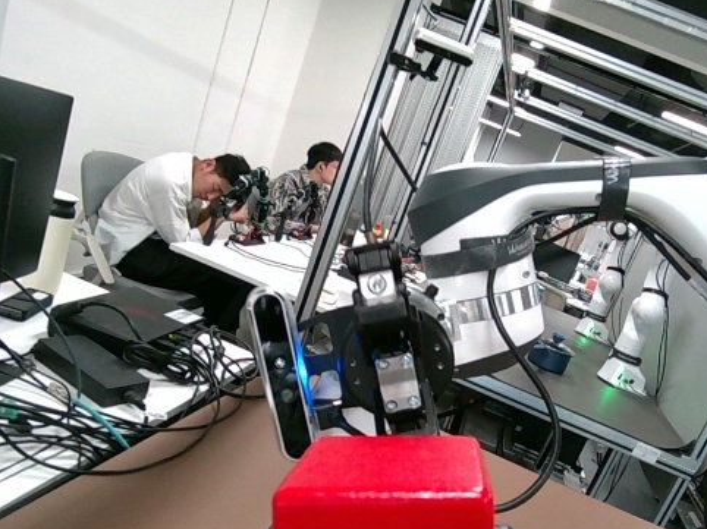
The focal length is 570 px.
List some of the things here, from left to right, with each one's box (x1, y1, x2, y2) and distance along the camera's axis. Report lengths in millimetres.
white tumbler: [22, 190, 79, 295]; 1158 mm
black power adapter: [32, 336, 150, 407]; 896 mm
gray office chair: [73, 151, 201, 309]; 2557 mm

